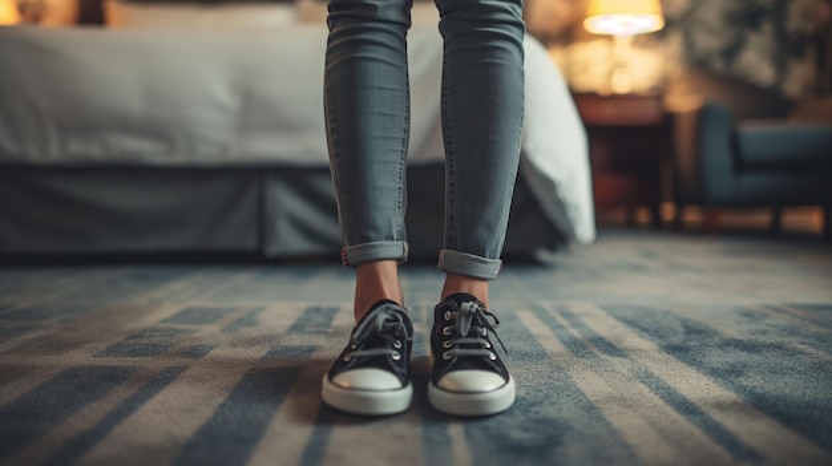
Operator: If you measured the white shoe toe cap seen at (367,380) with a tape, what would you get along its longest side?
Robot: 7.9 cm
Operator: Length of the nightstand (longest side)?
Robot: 53.8 cm
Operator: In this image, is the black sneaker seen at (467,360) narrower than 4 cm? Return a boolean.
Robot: false
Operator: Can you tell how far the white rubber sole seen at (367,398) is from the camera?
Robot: 99.7 cm
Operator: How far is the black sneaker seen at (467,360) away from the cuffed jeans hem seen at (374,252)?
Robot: 18.5 cm
